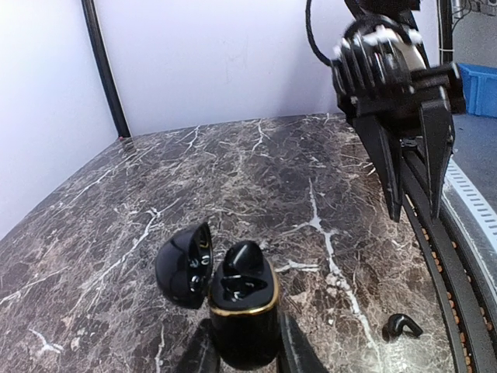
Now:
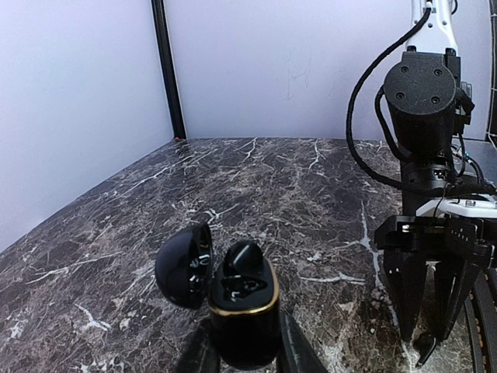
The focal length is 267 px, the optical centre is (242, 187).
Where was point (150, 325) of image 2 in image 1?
[99, 342]
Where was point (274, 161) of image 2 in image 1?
[216, 147]
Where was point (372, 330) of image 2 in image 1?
[330, 321]
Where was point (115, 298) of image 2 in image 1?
[64, 317]
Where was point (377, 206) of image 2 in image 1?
[326, 181]
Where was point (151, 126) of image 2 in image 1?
[92, 129]
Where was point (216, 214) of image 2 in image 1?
[157, 212]
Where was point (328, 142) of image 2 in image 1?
[273, 121]
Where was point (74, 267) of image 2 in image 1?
[25, 290]
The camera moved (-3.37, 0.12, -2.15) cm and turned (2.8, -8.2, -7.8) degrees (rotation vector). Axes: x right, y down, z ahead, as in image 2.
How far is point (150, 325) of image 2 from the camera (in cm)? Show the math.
In image 1: (99, 342)
Lens distortion: too large to triangulate
Depth by eye ~ 23.0 cm
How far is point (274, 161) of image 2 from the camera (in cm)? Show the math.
In image 1: (216, 147)
Lens distortion: small
Without the rotation = (216, 147) rotated by (-2.8, 8.2, 7.8) degrees = (259, 160)
Parallax in x = 259 - 274 = -15 px
Pixels from centre = 259 - 242 = 17 px
Depth = (focal length * move right - pixels from centre * move ahead) / parallax = (267 * (-3.37) - 17 * (-2.15)) / (-15) = (-899.79 - (-36.55)) / (-15) = -863.24 / (-15) = 57.5 cm
